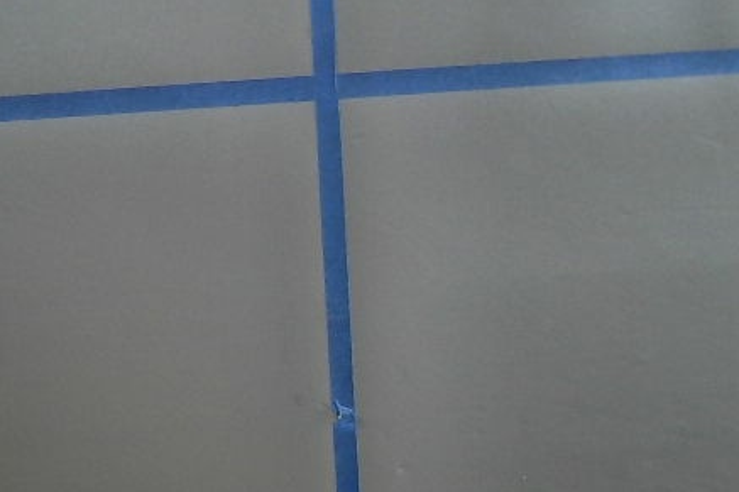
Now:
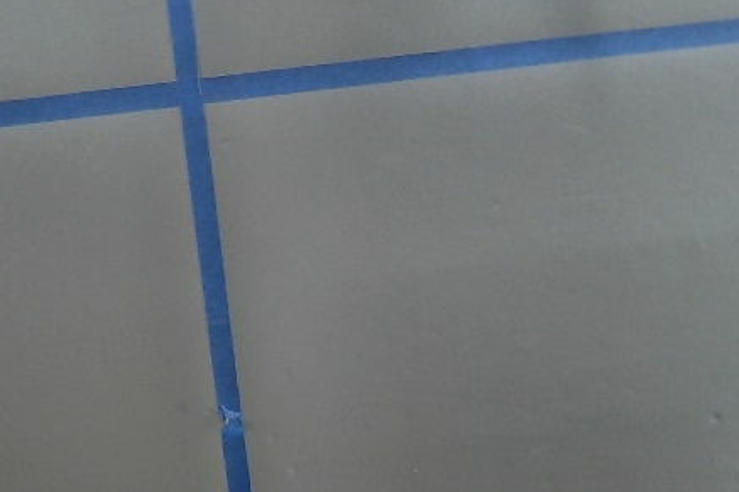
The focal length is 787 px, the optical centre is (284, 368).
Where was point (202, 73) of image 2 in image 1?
[339, 69]
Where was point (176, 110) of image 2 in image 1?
[311, 104]
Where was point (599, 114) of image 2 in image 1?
[733, 129]
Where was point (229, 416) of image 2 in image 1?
[342, 412]
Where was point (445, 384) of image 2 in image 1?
[561, 392]
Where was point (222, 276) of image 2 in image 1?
[345, 272]
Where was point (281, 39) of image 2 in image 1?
[420, 39]
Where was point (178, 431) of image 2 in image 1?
[290, 424]
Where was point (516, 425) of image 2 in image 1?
[629, 437]
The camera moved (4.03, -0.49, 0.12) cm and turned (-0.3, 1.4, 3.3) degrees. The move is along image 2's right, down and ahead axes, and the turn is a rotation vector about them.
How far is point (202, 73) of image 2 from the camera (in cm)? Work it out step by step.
Match in image 1: (339, 69)
Lens distortion: small
With the camera's turn undone = (339, 69) rotated by (0.3, -1.4, -3.3) degrees = (302, 63)
Shift in x = 302 - 202 = 100 px
Pixels from centre = 302 - 284 = 18 px
Depth = (focal length * move right - pixels from centre * move ahead) / shift = (787 * 4.03 - 18 * 0.12) / 100 = (3171.61 - 2.16) / 100 = 3169.45 / 100 = 31.7 cm
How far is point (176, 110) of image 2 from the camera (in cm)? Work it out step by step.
Match in image 1: (311, 104)
Lens distortion: small
With the camera's turn undone = (311, 104) rotated by (0.3, -1.4, -3.3) degrees = (276, 99)
Shift in x = 276 - 176 = 100 px
Pixels from centre = 276 - 284 = -8 px
Depth = (focal length * move right - pixels from centre * move ahead) / shift = (787 * 4.03 - (-8) * 0.12) / 100 = (3171.61 - (-0.96)) / 100 = 3172.57 / 100 = 31.7 cm
